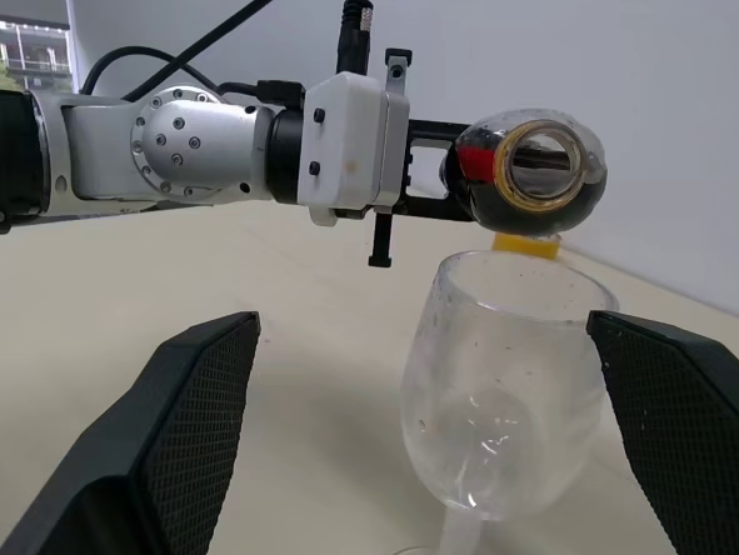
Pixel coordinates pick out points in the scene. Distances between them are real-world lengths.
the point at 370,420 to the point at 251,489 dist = 9cm
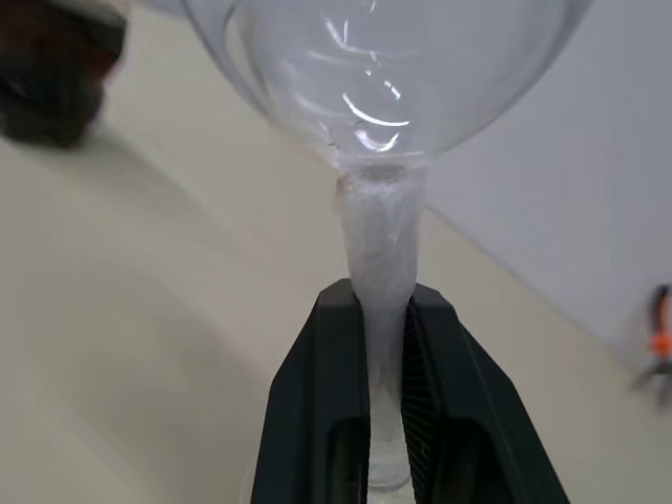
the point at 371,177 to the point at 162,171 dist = 31cm
